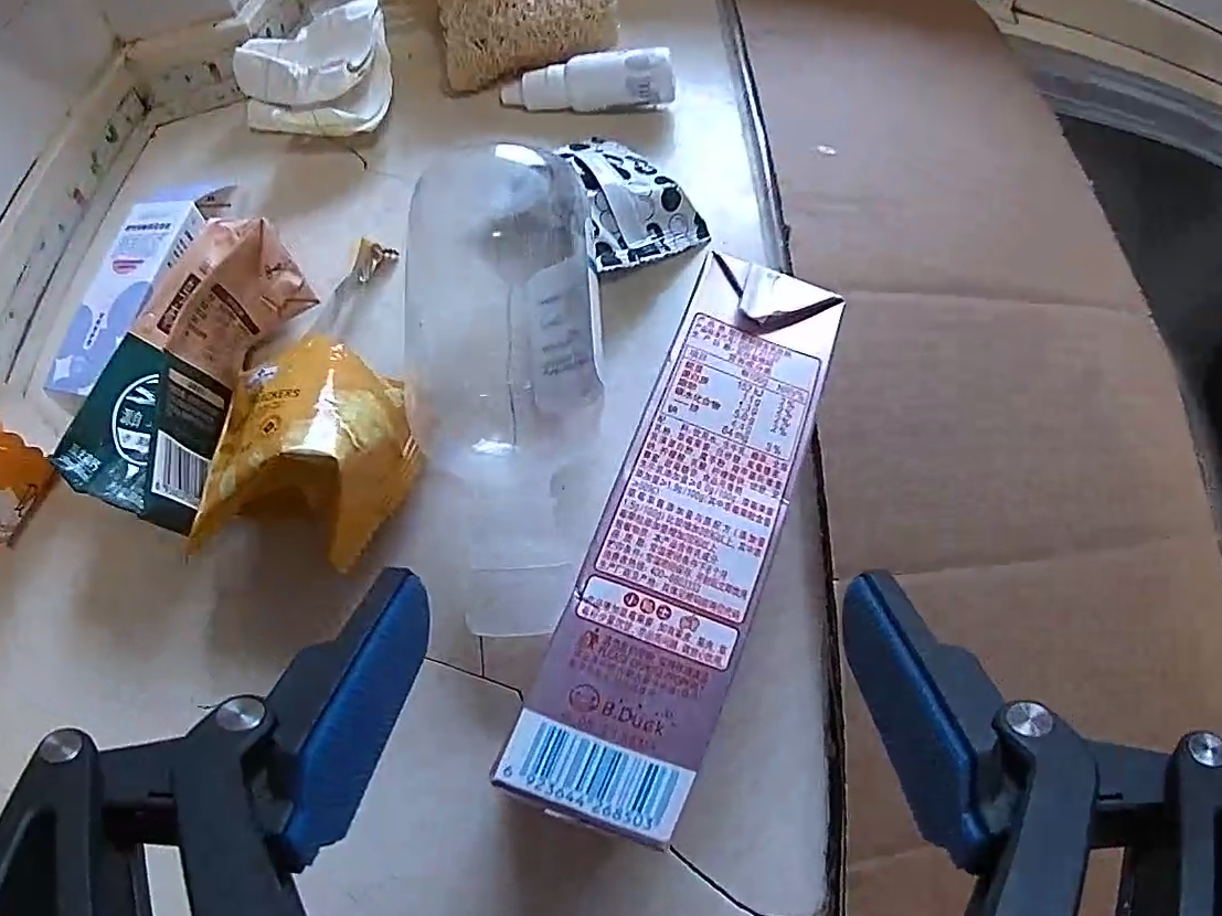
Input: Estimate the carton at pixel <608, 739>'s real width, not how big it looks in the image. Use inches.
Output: The real-world width of the carton at pixel <608, 739> is close to 1.4 inches.
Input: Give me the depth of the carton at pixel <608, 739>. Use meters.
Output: The z-distance from the camera to the carton at pixel <608, 739> is 0.118 meters.
